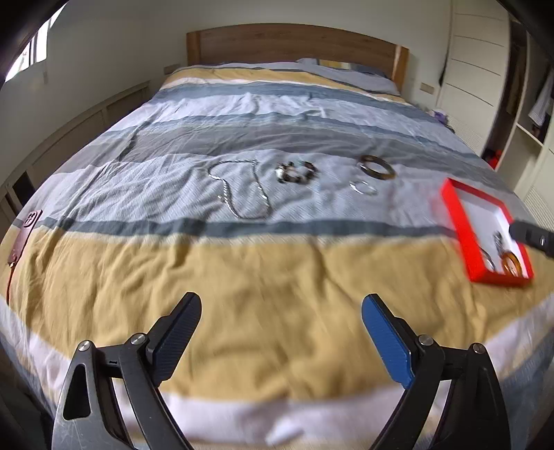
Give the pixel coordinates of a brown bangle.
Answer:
(376, 167)

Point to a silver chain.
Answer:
(242, 189)

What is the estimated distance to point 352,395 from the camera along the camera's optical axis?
128 mm

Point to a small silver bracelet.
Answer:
(364,188)

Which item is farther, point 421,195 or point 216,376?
point 421,195

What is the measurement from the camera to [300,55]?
4.020 ft

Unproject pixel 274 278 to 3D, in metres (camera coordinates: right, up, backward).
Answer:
(-0.007, -0.041, -0.204)

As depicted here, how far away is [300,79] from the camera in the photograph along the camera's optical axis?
1.03 meters

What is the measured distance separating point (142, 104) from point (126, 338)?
2105 mm

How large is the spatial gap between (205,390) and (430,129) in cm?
111.9

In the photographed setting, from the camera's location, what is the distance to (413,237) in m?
0.25

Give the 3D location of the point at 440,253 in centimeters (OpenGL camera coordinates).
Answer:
(21.8, -2.5, -23.4)

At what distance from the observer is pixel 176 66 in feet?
4.15

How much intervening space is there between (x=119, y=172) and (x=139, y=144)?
0.431ft

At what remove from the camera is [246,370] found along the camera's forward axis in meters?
0.14

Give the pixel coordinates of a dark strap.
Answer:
(24, 235)

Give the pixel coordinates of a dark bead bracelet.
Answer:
(297,171)

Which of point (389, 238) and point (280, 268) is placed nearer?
point (280, 268)

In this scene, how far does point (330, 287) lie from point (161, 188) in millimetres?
282

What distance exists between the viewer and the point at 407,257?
22.8 centimetres

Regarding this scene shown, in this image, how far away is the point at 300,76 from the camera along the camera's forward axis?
1.05 m

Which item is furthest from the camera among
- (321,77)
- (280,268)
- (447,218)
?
(321,77)
